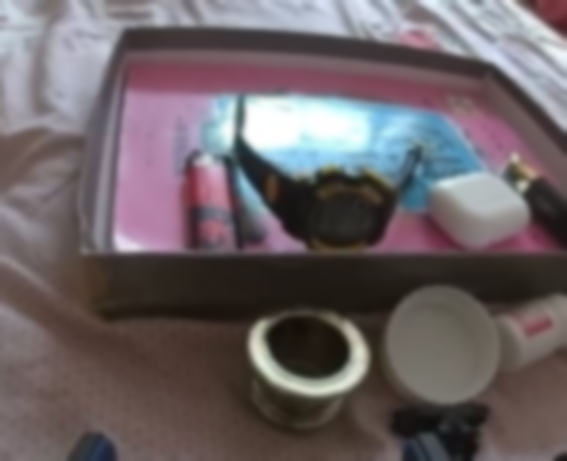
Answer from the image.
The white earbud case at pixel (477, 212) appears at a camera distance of 237 millimetres.
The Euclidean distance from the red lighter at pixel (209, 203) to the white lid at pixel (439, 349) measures 117 millimetres.
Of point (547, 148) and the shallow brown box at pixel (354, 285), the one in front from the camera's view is the shallow brown box at pixel (354, 285).
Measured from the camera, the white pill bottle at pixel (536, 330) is 198 millimetres away.
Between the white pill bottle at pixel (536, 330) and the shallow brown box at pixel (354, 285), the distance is 87 millimetres.
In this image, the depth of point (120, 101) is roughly 296 millimetres.
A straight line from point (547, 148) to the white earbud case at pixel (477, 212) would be 148 millimetres long.
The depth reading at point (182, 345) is 182 millimetres.
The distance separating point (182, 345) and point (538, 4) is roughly 911 millimetres.
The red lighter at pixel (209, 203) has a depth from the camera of 222 millimetres.
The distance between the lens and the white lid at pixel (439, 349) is 192 millimetres.
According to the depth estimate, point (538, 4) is 773 millimetres from the camera.
